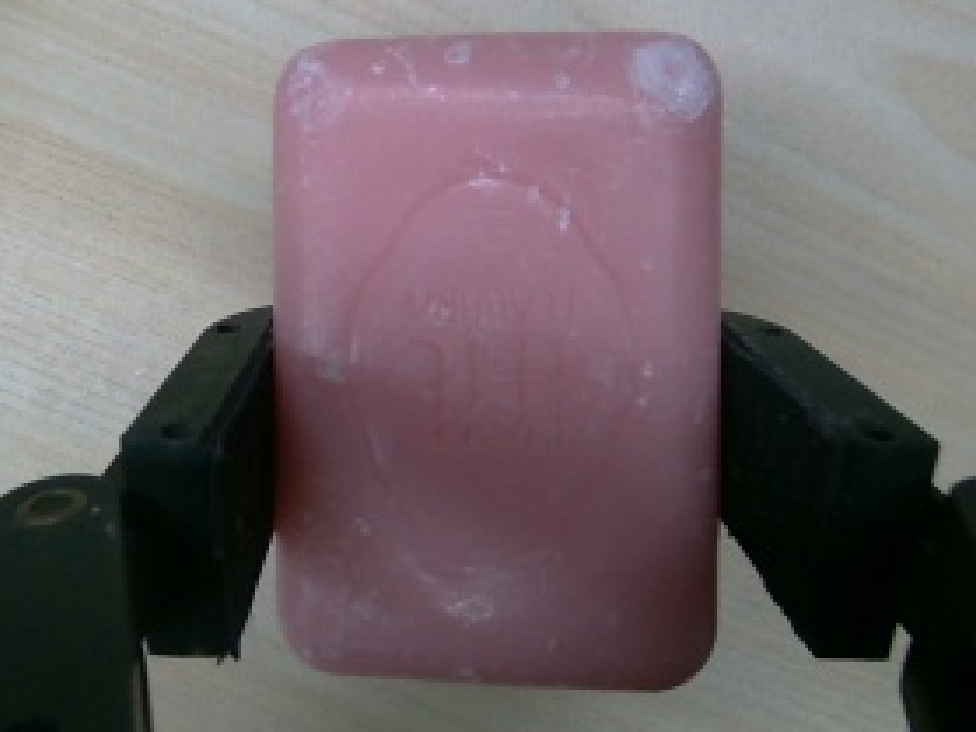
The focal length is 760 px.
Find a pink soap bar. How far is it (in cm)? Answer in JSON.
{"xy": [501, 159], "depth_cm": 8.0}
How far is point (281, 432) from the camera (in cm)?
8.7
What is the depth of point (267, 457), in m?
0.085
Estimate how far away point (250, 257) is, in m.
0.142
